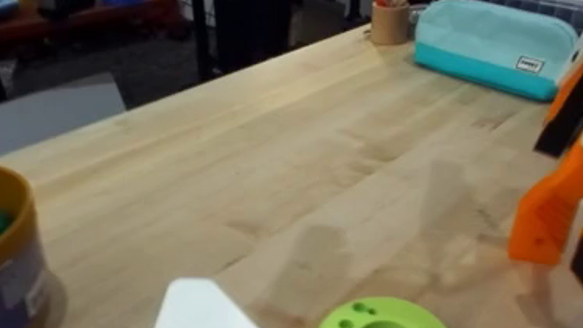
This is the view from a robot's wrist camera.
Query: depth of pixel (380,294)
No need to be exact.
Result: 0.40 m.
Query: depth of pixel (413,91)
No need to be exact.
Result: 0.71 m.
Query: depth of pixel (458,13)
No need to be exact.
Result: 0.73 m.
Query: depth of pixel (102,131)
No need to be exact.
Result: 0.63 m.
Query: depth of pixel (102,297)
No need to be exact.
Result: 0.40 m.
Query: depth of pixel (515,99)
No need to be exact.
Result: 0.69 m.
